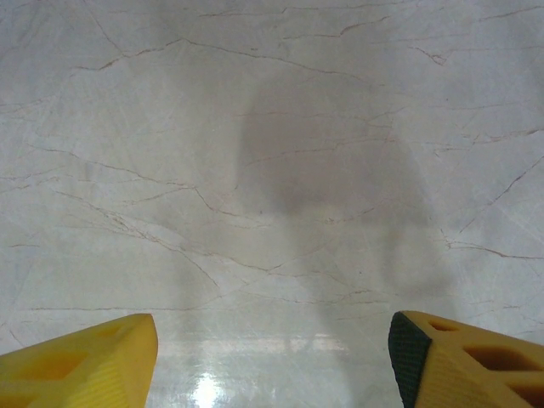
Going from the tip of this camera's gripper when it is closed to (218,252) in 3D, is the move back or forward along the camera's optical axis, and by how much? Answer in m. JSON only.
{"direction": "forward", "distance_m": 0.095}

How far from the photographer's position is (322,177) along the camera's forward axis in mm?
185

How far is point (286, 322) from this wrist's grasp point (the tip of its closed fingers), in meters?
0.10

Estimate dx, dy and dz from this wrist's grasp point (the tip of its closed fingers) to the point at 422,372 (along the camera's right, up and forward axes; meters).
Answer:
(0.034, -0.004, -0.017)

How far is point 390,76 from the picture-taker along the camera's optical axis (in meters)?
0.18

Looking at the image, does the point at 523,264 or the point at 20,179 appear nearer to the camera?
the point at 523,264

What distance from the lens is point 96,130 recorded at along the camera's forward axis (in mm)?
194

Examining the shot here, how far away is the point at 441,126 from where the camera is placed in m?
0.18

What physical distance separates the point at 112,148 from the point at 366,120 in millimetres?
146

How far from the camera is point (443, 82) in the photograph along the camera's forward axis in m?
0.18

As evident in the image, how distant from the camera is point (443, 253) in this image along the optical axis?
0.18 meters

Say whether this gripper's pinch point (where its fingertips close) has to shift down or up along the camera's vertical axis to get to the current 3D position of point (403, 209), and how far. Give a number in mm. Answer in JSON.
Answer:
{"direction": "up", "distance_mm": 33}

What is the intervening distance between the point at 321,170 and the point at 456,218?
7.7 centimetres

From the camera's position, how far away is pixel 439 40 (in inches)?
7.14

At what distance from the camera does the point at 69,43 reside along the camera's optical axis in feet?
0.64

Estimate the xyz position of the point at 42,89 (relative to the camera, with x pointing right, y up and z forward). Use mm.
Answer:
(-135, 69, 197)

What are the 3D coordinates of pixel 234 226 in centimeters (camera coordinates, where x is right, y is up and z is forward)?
(-1.9, -1.2, 18.8)

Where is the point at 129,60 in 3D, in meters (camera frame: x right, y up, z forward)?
(-0.081, 0.084, 0.193)

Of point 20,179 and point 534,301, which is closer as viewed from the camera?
point 534,301

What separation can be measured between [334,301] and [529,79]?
159 mm

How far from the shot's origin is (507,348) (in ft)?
0.23

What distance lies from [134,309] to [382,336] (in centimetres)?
14.0

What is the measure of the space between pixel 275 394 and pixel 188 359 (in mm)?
53

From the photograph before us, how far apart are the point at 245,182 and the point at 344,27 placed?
0.10 m
